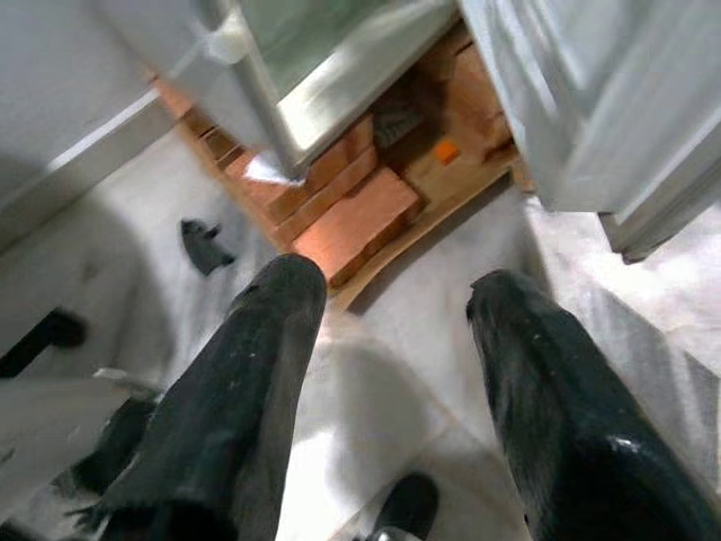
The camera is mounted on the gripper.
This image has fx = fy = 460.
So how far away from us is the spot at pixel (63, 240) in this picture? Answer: Approximately 87.5 cm.
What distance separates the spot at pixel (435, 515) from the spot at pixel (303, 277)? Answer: Approximately 63.3 cm.
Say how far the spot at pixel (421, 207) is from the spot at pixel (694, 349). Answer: Approximately 43.9 cm.
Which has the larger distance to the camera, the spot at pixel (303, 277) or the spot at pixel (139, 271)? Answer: The spot at pixel (139, 271).
